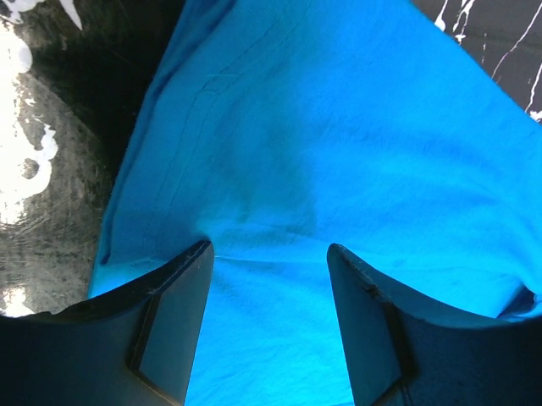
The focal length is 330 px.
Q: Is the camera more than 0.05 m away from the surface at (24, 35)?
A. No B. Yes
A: B
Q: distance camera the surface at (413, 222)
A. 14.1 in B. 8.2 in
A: B
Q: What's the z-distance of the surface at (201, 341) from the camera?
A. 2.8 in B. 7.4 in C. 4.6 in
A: B
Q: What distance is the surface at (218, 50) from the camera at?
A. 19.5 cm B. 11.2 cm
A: B
